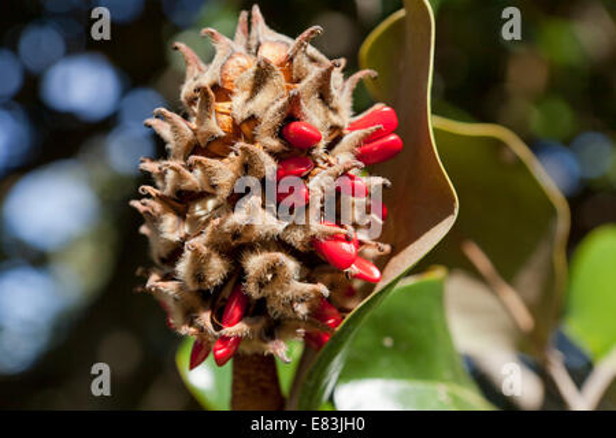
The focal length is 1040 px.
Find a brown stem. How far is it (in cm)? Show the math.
Pixel: (255, 383)
Edge pixels: (247, 355), (263, 409)
Size in pixels = sqrt((263 - 247)^2 + (409 - 355)^2) = 56 px
Real size ≈ 1.4 cm
Depth = focal length * real size / size in pixels = 1040 * 1.4 / 56 = 26.0 cm
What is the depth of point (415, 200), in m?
0.251
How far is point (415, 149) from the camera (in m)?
0.251
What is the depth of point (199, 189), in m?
0.239
